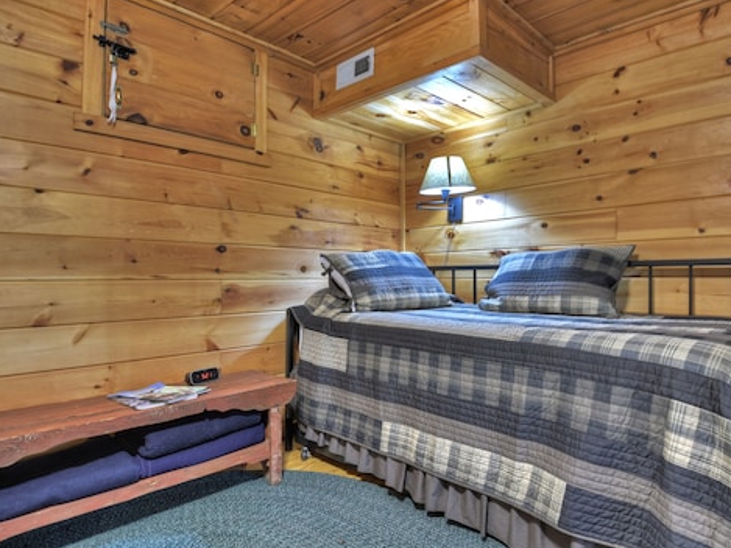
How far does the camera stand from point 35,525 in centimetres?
130

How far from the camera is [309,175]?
94.9 inches

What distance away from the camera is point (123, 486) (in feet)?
4.76

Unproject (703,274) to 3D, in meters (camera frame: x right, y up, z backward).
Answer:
(1.35, 0.00, -1.75)

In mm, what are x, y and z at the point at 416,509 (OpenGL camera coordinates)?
(177, -796, -1532)

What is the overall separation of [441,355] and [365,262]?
2.48ft

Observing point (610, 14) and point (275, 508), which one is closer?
point (275, 508)

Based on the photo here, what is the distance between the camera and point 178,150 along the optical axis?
1982 mm

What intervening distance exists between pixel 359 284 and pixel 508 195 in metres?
0.98

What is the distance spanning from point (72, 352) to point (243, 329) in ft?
2.19

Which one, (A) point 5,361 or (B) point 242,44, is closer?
(A) point 5,361

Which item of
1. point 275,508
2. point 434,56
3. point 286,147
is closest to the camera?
point 275,508

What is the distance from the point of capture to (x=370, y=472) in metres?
1.68

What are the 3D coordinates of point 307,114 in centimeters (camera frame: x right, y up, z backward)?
(-29, 83, -242)

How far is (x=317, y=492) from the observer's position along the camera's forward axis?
1.68 metres

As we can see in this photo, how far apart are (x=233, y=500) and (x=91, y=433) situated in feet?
1.79

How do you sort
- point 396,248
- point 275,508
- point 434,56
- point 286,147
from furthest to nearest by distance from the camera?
point 396,248, point 286,147, point 434,56, point 275,508

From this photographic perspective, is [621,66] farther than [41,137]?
Yes

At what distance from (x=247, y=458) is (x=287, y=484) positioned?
7.4 inches

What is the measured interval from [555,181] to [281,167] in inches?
53.0

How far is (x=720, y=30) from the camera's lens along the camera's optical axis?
173 cm

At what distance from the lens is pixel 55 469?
4.63ft

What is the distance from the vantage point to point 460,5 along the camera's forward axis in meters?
1.79
